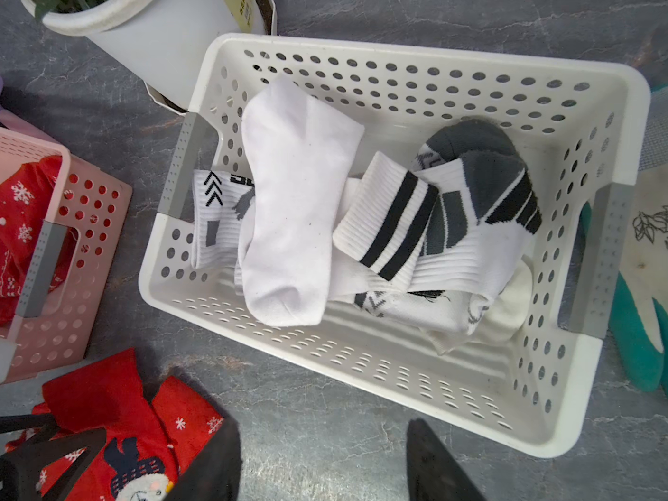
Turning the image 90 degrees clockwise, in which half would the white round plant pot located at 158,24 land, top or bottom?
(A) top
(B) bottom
(A) top
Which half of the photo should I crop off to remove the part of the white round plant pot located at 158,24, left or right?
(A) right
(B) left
(B) left
